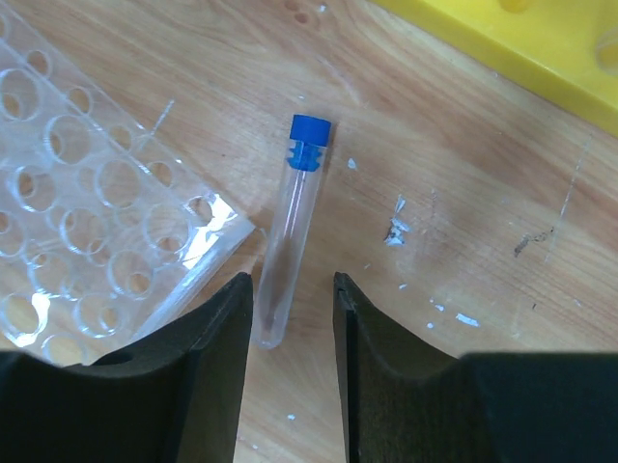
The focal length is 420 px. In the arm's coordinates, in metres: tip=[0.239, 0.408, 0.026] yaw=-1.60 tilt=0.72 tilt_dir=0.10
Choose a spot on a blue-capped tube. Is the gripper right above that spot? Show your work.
Blue-capped tube: at (290, 227)
Spot straight below the gripper: (294, 280)
Gap right in the picture ≈ -0.002 m
Gap up in the picture ≈ 0.020 m
Picture right, in the arm's axes = (cos(yaw), sin(yaw)) = (cos(-1.60), sin(-1.60)) = (-0.029, -1.000)
Picture up, in the arm's axes = (-sin(yaw), cos(yaw)) = (1.000, -0.029)
Move = gap right × picture right + gap up × picture up = -0.002 × (-0.029, -1.000) + 0.020 × (1.000, -0.029) = (0.020, 0.001) m
New position = tip + move = (0.239, 0.408) + (0.020, 0.001) = (0.259, 0.409) m
Length of the move = √(0.020² + 0.001²) = 0.02002 m
Lined up (within 0.02 m)? 0.02002 ≥ 0.02, so no
